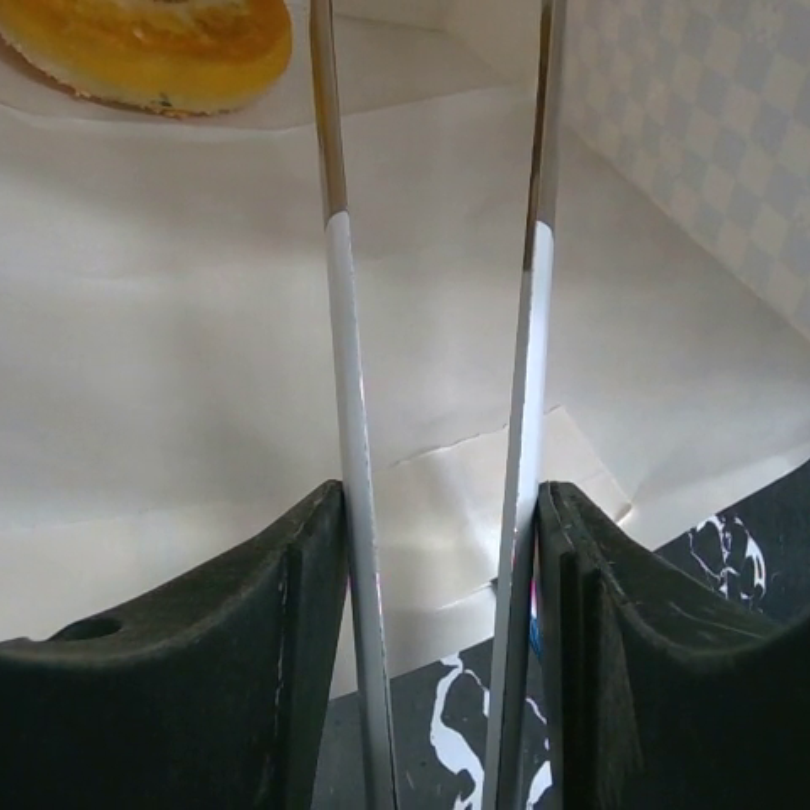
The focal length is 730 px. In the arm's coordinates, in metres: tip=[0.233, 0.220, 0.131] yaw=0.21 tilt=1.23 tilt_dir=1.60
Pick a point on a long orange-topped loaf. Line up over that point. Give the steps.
Long orange-topped loaf: pixel (181, 58)
Going straight down, the gripper lands at: (289, 559)
Gap right in the picture ~ -0.058 m
Gap up in the picture ~ 0.154 m
Picture right, in the arm's axes = (cos(yaw), sin(yaw)) = (cos(0.21), sin(0.21)) = (0.978, 0.208)
Picture up, in the arm's axes = (-sin(yaw), cos(yaw)) = (-0.208, 0.978)
Move = gap right * picture right + gap up * picture up = -0.058 * (0.978, 0.208) + 0.154 * (-0.208, 0.978) = (-0.089, 0.139) m
Target = tip + move = (0.233, 0.220) + (-0.089, 0.139) = (0.144, 0.359) m
Distance to move = sqrt((-0.089)**2 + 0.139**2) = 0.165 m
Lined up to begin with (within 0.02 m)? 0.165 >= 0.02, so no
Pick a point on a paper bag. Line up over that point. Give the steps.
Paper bag: pixel (53, 372)
Going straight down, the gripper lands at: (289, 559)
Gap right in the picture ~ -0.080 m
Gap up in the picture ~ 0.054 m
Picture right, in the arm's axes = (cos(yaw), sin(yaw)) = (cos(0.21), sin(0.21)) = (0.978, 0.208)
Picture up, in the arm's axes = (-sin(yaw), cos(yaw)) = (-0.208, 0.978)
Move = gap right * picture right + gap up * picture up = -0.080 * (0.978, 0.208) + 0.054 * (-0.208, 0.978) = (-0.089, 0.036) m
Target = tip + move = (0.233, 0.220) + (-0.089, 0.036) = (0.144, 0.256) m
Distance to move = sqrt((-0.089)**2 + 0.036**2) = 0.096 m
Lined up to begin with (within 0.02 m)? 0.096 >= 0.02, so no
